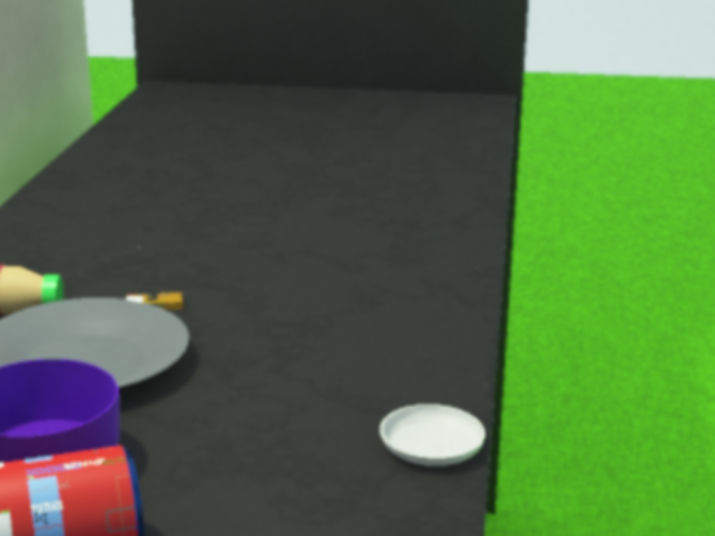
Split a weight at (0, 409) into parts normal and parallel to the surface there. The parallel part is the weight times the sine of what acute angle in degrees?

84

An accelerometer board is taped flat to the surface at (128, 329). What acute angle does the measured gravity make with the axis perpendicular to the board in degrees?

24

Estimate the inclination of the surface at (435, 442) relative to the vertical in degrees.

90

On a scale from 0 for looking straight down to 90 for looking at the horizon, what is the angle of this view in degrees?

67

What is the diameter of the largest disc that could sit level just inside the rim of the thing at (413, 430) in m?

0.075

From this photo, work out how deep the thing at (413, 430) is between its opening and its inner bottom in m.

0.011

